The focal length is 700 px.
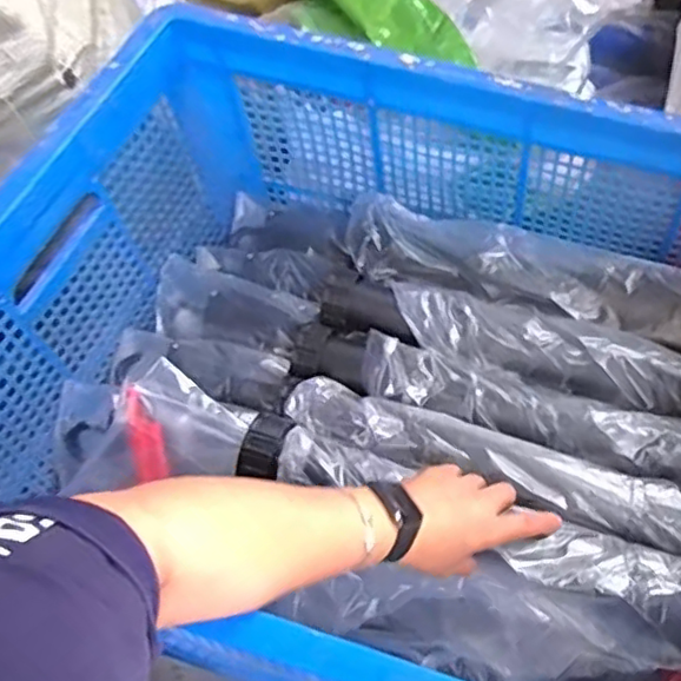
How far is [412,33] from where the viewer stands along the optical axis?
2.663 feet

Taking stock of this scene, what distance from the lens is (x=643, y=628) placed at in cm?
55.2

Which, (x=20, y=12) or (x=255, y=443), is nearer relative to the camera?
(x=255, y=443)

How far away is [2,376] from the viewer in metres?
0.69

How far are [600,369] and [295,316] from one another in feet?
1.09

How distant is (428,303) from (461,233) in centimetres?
10.6

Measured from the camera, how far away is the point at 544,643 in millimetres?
571

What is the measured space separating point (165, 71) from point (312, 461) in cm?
44.3

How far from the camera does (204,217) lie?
3.070ft

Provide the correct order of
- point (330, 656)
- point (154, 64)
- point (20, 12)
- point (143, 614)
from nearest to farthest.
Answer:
point (143, 614) < point (330, 656) < point (20, 12) < point (154, 64)

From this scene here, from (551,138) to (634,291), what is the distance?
0.17 metres

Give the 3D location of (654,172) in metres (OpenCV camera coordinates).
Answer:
(0.314, -0.162, 0.686)

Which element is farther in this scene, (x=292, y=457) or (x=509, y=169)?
(x=509, y=169)

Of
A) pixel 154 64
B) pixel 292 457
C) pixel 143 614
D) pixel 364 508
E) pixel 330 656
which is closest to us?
pixel 143 614

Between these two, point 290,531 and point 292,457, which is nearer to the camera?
point 290,531

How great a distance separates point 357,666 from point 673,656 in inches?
12.35

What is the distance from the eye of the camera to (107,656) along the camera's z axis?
294mm

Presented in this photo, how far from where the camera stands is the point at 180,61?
0.81 metres

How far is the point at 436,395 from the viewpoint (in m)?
0.69

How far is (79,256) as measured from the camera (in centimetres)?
74.8

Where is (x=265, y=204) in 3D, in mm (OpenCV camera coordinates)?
(-84, -163, 959)

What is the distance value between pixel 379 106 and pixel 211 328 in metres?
0.30

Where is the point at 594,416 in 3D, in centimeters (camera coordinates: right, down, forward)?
(24.2, 7.3, 63.0)
